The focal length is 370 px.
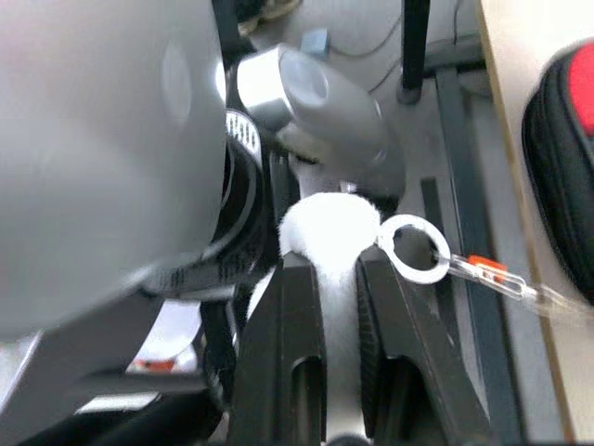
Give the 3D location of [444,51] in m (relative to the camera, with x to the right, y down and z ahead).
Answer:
(0.359, -0.405, 0.855)

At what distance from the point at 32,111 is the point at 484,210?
812 millimetres

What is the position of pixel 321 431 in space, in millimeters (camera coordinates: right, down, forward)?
(5, 37, 65)

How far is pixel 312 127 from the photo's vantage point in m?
0.295

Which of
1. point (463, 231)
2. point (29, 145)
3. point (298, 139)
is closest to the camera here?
point (29, 145)

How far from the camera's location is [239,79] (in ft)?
0.903

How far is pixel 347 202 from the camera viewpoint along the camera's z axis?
0.317 ft

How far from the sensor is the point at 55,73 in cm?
8.5

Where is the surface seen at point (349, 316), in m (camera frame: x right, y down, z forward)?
(0.012, 0.020, 0.080)

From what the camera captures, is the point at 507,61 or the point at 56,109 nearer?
the point at 56,109

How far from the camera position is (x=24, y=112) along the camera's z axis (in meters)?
0.081

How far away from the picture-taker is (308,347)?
62 mm

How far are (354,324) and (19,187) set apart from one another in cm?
8.1

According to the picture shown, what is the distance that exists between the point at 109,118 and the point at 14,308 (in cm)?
5.6

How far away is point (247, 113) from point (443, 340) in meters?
0.239

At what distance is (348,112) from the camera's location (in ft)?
1.052

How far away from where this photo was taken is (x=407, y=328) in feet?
0.215

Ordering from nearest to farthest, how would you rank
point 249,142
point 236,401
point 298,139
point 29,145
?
point 236,401 < point 29,145 < point 249,142 < point 298,139

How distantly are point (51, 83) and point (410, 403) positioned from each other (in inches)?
4.03

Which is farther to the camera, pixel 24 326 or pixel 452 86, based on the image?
pixel 452 86

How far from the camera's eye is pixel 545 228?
18.2 centimetres

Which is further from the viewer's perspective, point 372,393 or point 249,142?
point 249,142
